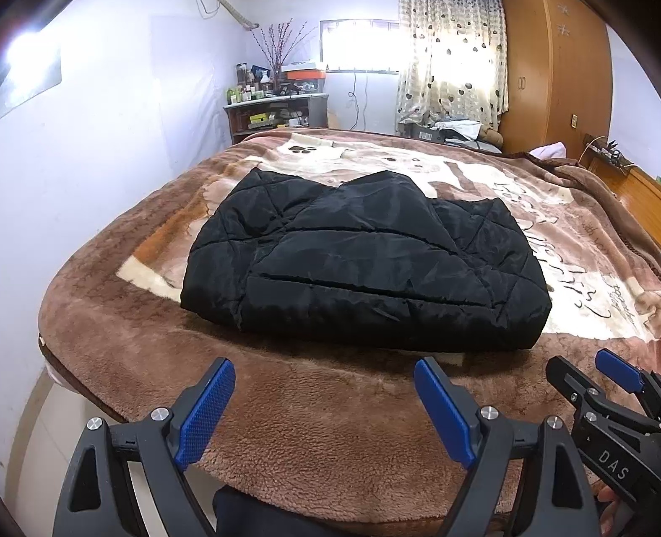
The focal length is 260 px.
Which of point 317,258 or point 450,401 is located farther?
point 317,258

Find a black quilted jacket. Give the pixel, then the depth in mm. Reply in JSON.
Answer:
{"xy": [363, 264], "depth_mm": 253}

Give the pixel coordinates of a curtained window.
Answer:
(451, 63)

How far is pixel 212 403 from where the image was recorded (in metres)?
0.08

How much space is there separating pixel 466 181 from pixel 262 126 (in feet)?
5.16

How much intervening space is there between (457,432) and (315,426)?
174mm

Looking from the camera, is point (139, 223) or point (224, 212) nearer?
point (224, 212)

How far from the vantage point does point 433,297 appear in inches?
9.21

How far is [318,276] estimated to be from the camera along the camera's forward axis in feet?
0.81

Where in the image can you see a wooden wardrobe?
(556, 75)

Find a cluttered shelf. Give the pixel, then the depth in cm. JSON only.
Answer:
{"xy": [275, 109], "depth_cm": 169.9}

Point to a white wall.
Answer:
(99, 163)

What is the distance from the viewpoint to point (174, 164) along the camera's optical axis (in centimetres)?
129.8

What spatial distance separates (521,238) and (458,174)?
62.1 centimetres

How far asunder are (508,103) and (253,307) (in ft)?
7.05

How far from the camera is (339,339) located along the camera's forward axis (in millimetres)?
250

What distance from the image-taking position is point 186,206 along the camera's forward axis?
0.55 m

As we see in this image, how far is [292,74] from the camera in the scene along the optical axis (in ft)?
5.23

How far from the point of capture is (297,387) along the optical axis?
23.2 centimetres

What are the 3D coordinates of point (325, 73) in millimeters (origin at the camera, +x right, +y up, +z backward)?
(-35, 1564, -1642)

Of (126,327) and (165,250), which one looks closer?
(126,327)

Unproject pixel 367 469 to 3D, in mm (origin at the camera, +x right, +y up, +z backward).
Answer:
(33, -172, -172)
